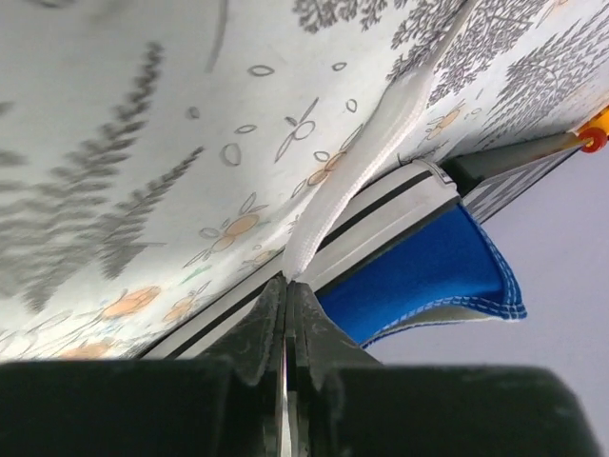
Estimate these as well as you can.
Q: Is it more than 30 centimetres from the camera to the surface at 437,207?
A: No.
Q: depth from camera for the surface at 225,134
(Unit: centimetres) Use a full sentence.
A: The camera is separated from the surface at 225,134 by 8.5 centimetres.
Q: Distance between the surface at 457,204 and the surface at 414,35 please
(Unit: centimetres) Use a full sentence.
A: Going straight from the surface at 457,204 to the surface at 414,35 covers 10.1 centimetres.
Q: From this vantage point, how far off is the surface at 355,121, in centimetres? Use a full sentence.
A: The distance from the camera to the surface at 355,121 comes out to 11.6 centimetres.
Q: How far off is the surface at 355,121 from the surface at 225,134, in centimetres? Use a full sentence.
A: The 3D distance between the surface at 225,134 and the surface at 355,121 comes to 4.5 centimetres.
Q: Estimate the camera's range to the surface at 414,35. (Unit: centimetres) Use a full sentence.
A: The surface at 414,35 lies at roughly 9.7 centimetres from the camera.
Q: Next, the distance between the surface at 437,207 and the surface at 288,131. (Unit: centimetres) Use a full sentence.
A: The estimated distance from the surface at 288,131 to the surface at 437,207 is 9.3 centimetres.
